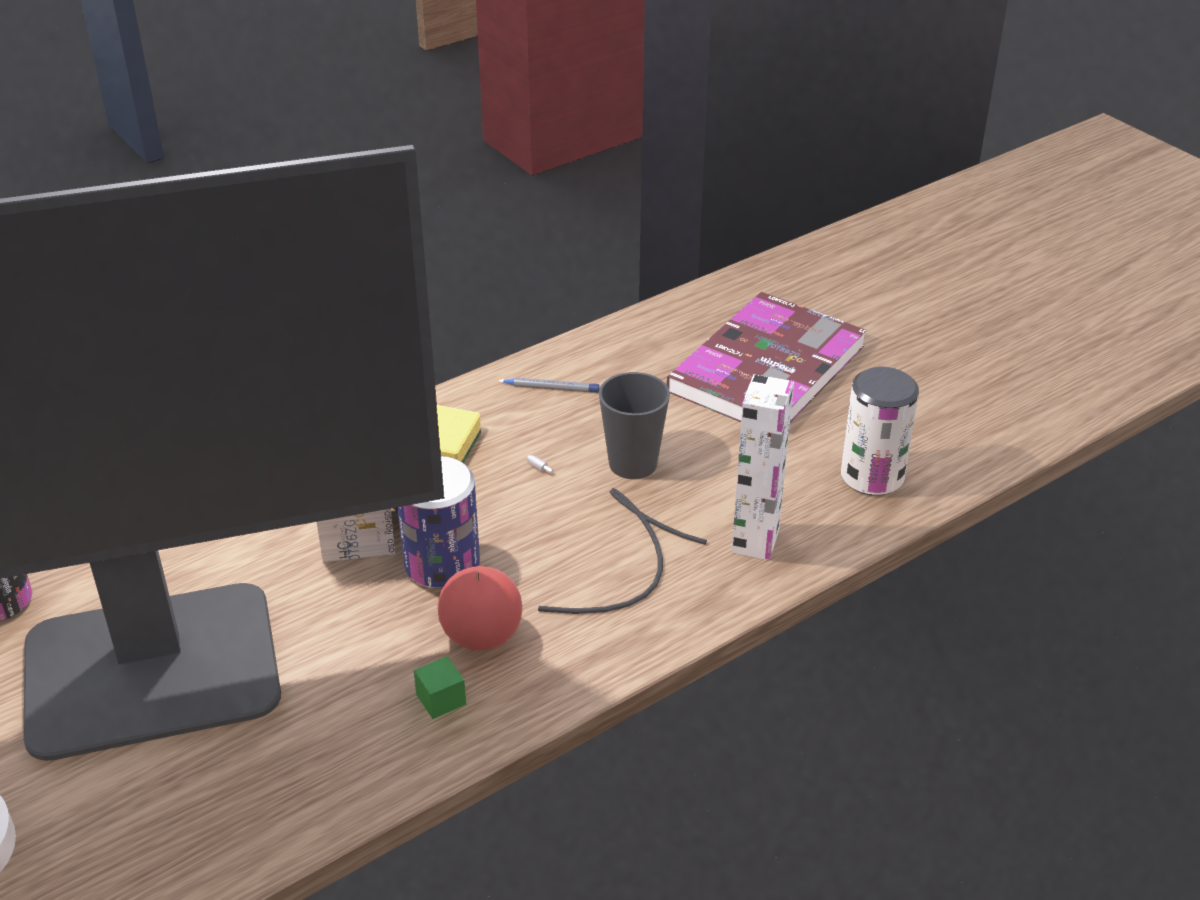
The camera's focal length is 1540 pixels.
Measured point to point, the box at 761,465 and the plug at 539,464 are 27 cm apart.
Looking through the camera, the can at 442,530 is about 143 cm away.
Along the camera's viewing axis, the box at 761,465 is 144 cm out.
